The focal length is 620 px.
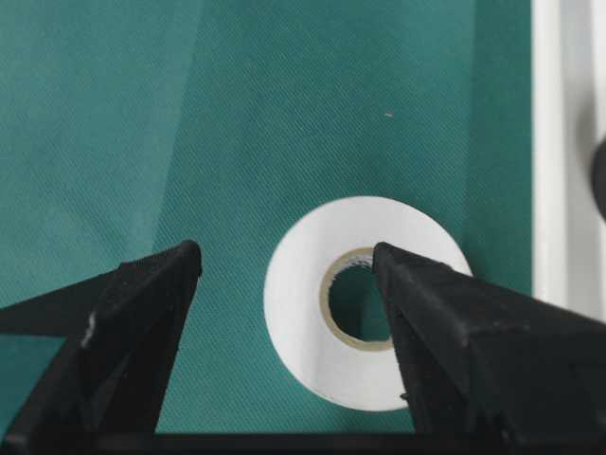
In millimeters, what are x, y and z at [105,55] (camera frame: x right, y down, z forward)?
(-83, -78, 264)

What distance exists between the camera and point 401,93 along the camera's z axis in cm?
26.1

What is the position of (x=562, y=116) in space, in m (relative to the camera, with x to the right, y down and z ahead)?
(0.091, -0.042, 0.213)

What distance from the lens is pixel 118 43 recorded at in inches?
10.45

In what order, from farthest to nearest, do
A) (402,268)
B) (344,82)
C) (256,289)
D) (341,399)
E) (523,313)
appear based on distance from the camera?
(344,82)
(256,289)
(341,399)
(402,268)
(523,313)

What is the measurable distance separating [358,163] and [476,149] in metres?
0.050

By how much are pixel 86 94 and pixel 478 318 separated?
0.213 meters

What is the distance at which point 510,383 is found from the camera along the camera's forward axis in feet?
0.262

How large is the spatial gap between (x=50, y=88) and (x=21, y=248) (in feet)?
0.229

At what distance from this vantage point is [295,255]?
22.3cm

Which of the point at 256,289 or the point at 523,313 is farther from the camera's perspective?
the point at 256,289

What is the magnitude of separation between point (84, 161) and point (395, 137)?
12.8cm

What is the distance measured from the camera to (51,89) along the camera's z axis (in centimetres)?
25.9

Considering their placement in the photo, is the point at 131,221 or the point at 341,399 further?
the point at 131,221

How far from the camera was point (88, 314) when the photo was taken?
3.83 inches

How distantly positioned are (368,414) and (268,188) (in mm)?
96

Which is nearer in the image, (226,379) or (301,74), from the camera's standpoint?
(226,379)

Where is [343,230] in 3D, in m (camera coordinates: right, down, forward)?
(0.016, -0.002, 0.226)

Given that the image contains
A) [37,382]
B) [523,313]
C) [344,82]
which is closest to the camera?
[37,382]

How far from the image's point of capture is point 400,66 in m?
0.264

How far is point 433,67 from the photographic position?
0.265 m

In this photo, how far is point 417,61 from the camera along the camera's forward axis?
0.265 meters

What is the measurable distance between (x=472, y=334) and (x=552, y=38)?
16.7cm
